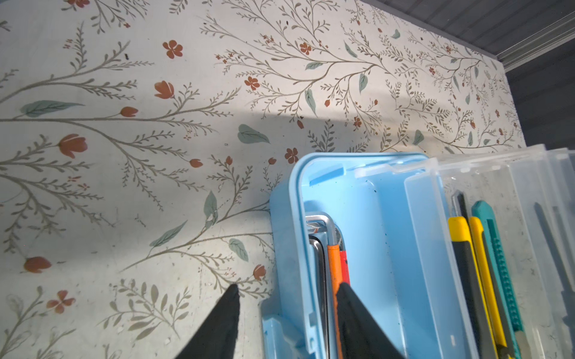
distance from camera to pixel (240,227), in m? 0.179m
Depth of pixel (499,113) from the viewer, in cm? 43.8cm
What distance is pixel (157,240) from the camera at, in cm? 15.3cm
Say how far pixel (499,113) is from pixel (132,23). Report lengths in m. 0.652m
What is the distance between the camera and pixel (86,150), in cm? 14.6cm
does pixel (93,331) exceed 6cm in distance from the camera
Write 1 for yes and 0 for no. 1
